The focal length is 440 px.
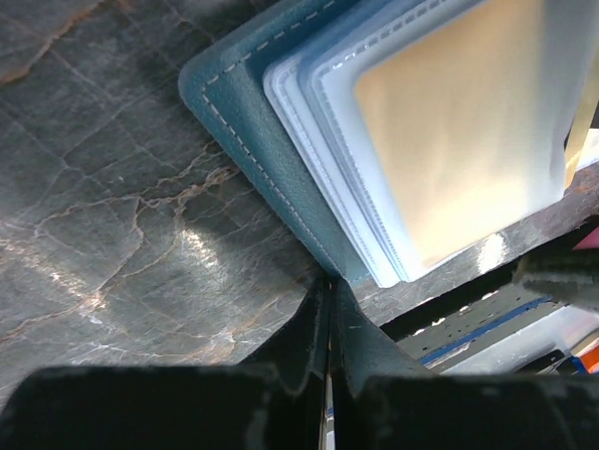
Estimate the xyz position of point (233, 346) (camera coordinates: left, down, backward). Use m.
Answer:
(0.023, 0.044, -0.159)

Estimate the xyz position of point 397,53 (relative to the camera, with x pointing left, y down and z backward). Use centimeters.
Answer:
(-1.6, -2.8, -7.1)

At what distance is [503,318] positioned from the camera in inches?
11.20

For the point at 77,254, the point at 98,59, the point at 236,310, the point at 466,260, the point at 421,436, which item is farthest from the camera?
the point at 466,260

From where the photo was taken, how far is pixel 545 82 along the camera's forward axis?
0.089 meters

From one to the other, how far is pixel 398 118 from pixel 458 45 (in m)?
0.016

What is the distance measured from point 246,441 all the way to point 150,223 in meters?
0.074

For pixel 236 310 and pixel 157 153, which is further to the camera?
pixel 236 310

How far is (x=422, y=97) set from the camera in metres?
0.079

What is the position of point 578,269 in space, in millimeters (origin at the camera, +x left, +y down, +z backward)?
(-54, 9, -79)

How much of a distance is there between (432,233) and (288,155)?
5.0 centimetres

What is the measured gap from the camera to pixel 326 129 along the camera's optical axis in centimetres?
7.9

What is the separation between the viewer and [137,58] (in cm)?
7.0

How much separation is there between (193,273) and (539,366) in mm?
527

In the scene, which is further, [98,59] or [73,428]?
[98,59]

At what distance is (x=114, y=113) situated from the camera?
2.95 inches

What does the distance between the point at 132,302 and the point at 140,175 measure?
0.143 feet

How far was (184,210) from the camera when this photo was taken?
0.098 meters

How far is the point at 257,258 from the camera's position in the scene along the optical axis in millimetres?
122

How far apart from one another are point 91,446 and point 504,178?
0.107 meters

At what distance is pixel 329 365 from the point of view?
0.269ft

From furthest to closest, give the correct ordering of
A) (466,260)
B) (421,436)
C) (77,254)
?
1. (466,260)
2. (77,254)
3. (421,436)

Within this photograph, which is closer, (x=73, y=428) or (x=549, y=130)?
(x=73, y=428)
